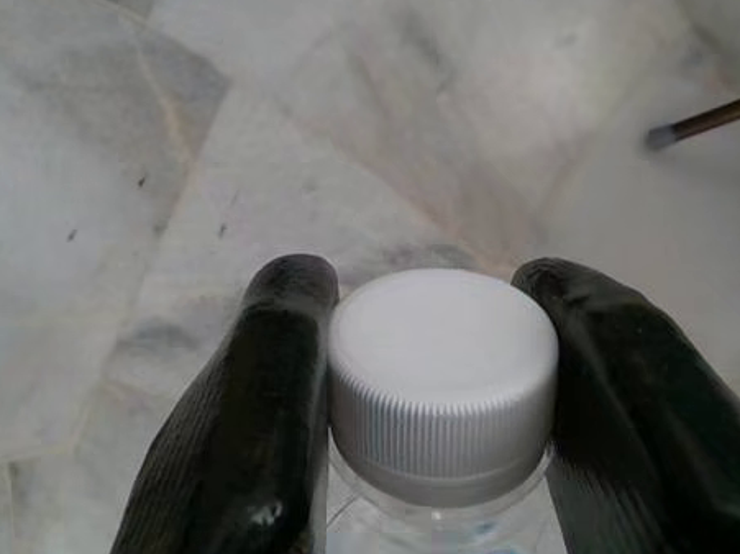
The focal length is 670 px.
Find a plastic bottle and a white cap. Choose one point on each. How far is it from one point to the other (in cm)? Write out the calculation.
Plastic bottle: pixel (460, 428), depth ~ 7.1 cm
White cap: pixel (442, 351), depth ~ 7.8 cm
Offset in the image plane ~ 0.7 cm
Depth offset = 7.8 - 7.1 = 0.7 cm
Distance = sqrt(offset in the image plane**2 + depth offset**2) = sqrt(0.7**2 + 0.7**2) = 1.0 cm
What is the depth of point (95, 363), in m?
0.700
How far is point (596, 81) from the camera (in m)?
0.828
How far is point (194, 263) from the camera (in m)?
0.727
